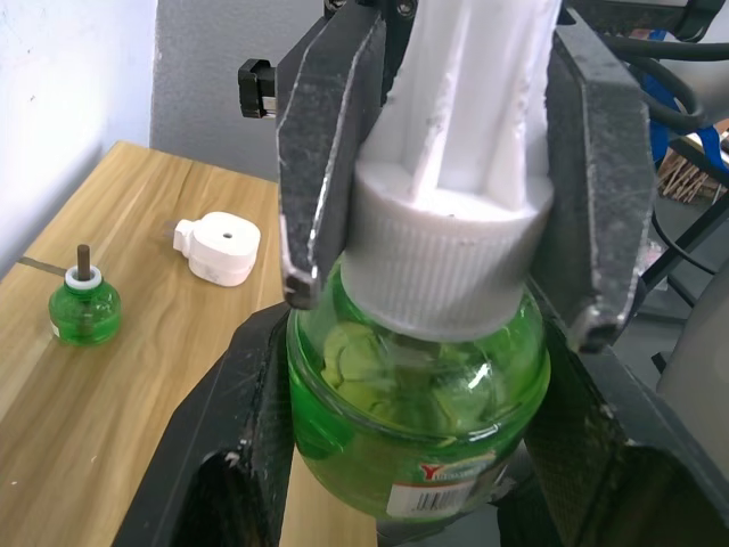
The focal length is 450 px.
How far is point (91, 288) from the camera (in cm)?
29.8
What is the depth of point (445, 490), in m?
0.07
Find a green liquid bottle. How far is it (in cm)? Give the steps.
Pixel: (417, 393)
Endpoints: (289, 376), (530, 420)
Span in pixels = √((530 − 289)² + (420 − 376)²) = 245 px
Real span ≈ 3.7 cm
Distance = focal length × real span / span in pixels = 450 × 3.7 / 245 = 6.8 cm
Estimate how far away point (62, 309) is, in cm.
29.9
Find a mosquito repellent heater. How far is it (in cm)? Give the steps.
Pixel: (216, 248)
Endpoints: (173, 231), (255, 261)
Span in pixels = √((255 − 173)² + (261 − 231)²) = 87 px
Real span ≈ 7.9 cm
Distance = focal length × real span / span in pixels = 450 × 7.9 / 87 = 40.9 cm
